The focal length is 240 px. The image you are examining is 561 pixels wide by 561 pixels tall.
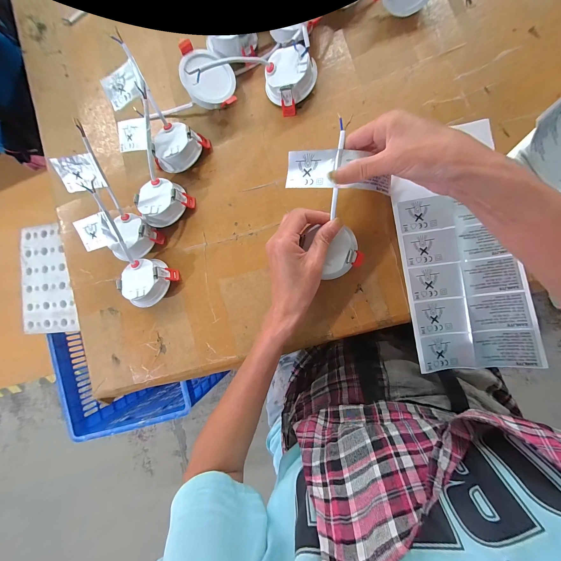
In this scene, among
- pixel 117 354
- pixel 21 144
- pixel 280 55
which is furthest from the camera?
pixel 21 144

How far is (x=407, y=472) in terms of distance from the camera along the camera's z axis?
182 mm

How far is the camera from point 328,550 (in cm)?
14.6

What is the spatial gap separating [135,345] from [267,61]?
1.440 feet

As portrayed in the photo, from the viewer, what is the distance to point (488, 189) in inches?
7.61

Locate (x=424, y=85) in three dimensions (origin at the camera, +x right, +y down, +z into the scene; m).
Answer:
(0.185, -0.252, 0.307)

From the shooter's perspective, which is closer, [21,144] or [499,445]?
[499,445]

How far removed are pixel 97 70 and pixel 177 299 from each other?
1.346 ft

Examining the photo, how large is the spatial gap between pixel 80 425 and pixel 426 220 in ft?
4.104

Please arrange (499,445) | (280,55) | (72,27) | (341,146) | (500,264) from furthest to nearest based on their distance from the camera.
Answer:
(72,27)
(280,55)
(500,264)
(341,146)
(499,445)

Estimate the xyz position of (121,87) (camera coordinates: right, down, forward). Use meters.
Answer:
(-0.216, -0.261, 0.323)

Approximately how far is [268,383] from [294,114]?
1.201ft

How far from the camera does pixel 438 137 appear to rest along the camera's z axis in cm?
19.5

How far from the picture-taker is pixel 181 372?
1.136 ft

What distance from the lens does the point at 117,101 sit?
12.91 inches

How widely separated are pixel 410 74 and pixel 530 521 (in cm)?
44.6

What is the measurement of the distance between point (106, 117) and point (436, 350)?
59.7cm

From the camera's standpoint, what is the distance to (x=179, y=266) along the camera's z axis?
0.359m

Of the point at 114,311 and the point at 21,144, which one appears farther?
the point at 21,144

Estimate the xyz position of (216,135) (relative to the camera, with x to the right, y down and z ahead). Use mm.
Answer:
(-95, -217, 356)

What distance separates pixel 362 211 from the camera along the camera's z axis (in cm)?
31.4

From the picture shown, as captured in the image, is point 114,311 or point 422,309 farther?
point 114,311

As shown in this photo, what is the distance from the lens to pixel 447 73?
30.4 centimetres
